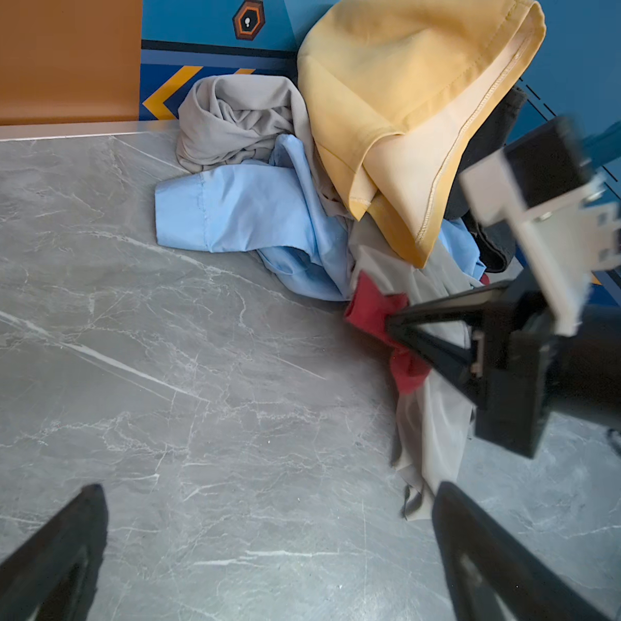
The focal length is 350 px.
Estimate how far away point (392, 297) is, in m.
0.343
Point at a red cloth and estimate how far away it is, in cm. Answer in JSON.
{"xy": [372, 305], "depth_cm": 33.2}
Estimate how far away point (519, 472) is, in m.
0.411
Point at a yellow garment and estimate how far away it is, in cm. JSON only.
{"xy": [410, 70], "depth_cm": 36.7}
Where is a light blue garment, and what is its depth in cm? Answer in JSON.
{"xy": [248, 205], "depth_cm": 39.2}
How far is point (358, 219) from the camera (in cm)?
35.2
